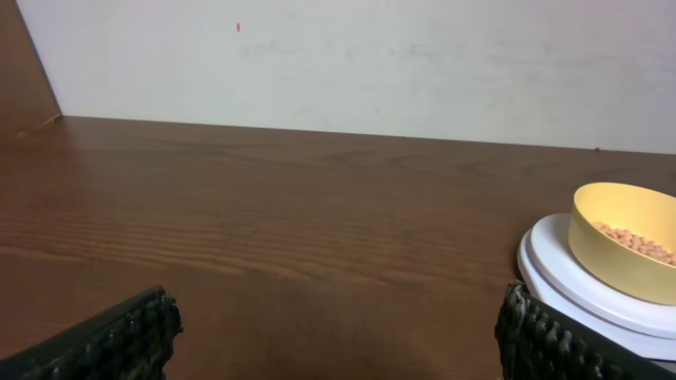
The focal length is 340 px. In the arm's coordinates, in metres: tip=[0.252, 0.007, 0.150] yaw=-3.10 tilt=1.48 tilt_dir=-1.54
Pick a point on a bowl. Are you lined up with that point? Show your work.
Bowl: pixel (627, 206)
Spot straight below the gripper: below the image
Error right in the image ≈ 0.278 m
Error up in the image ≈ 0.205 m
Image right, in the arm's axes = (cos(yaw), sin(yaw)) = (cos(-3.10), sin(-3.10)) = (-0.999, -0.042)
Image up, in the arm's axes = (-sin(yaw), cos(yaw)) = (0.042, -0.999)
Move = error right × image right + error up × image up = 0.278 × (-0.999, -0.042) + 0.205 × (0.042, -0.999) = (-0.269, -0.216) m
New position = tip + move = (0.252, 0.007) + (-0.269, -0.216) = (-0.017, -0.209) m
Distance to move = √((-0.269)² + (-0.216)²) = 0.345 m
Lined up (within 0.02 m)? 0.345 ≥ 0.02, so no
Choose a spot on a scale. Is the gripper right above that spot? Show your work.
Scale: pixel (635, 321)
Spot straight below the gripper: below the image
Error right in the image ≈ 0.224 m
Error up in the image ≈ 0.101 m
Image right, in the arm's axes = (cos(yaw), sin(yaw)) = (cos(-3.10), sin(-3.10)) = (-0.999, -0.042)
Image up, in the arm's axes = (-sin(yaw), cos(yaw)) = (0.042, -0.999)
Move = error right × image right + error up × image up = 0.224 × (-0.999, -0.042) + 0.101 × (0.042, -0.999) = (-0.220, -0.110) m
New position = tip + move = (0.252, 0.007) + (-0.220, -0.110) = (0.032, -0.103) m
Distance to move = √((-0.220)² + (-0.110)²) = 0.246 m
Lined up (within 0.02 m)? 0.246 ≥ 0.02, so no
